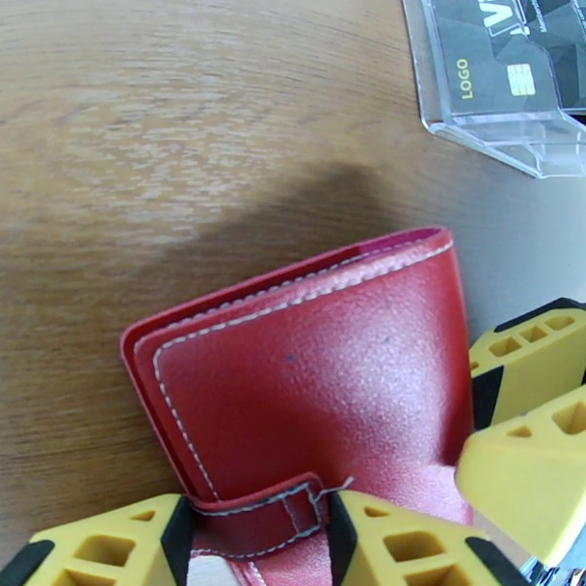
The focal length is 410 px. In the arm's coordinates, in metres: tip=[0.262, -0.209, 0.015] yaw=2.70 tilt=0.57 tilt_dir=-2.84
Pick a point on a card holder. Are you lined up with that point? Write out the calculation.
Card holder: at (311, 377)
Spot straight below the gripper: (275, 502)
Offset right in the picture: about 0.002 m
Offset up in the picture: about 0.035 m
Picture right, in the arm's axes = (cos(yaw), sin(yaw)) = (cos(2.70), sin(2.70)) = (-0.904, 0.427)
Picture up, in the arm's axes = (-sin(yaw), cos(yaw)) = (-0.427, -0.904)
Move = offset right * picture right + offset up * picture up = 0.002 * (-0.904, 0.427) + 0.035 * (-0.427, -0.904) = (-0.017, -0.031) m
New position = tip + move = (0.262, -0.209) + (-0.017, -0.031) = (0.245, -0.240) m
Length of the move = sqrt((-0.017)^2 + (-0.031)^2) = 0.035 m
Lined up (within 0.02 m)? 0.035 >= 0.02, so no
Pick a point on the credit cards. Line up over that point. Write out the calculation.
Credit cards: at (494, 66)
Spot straight below the gripper: (275, 502)
Offset right in the picture: about 0.073 m
Offset up in the picture: about 0.123 m
Picture right, in the arm's axes = (cos(yaw), sin(yaw)) = (cos(2.70), sin(2.70)) = (-0.904, 0.427)
Picture up, in the arm's axes = (-sin(yaw), cos(yaw)) = (-0.427, -0.904)
Move = offset right * picture right + offset up * picture up = 0.073 * (-0.904, 0.427) + 0.123 * (-0.427, -0.904) = (-0.119, -0.080) m
New position = tip + move = (0.262, -0.209) + (-0.119, -0.080) = (0.143, -0.289) m
Length of the move = sqrt((-0.119)^2 + (-0.080)^2) = 0.143 m
Lined up to begin with (within 0.02 m)? 0.143 >= 0.02, so no
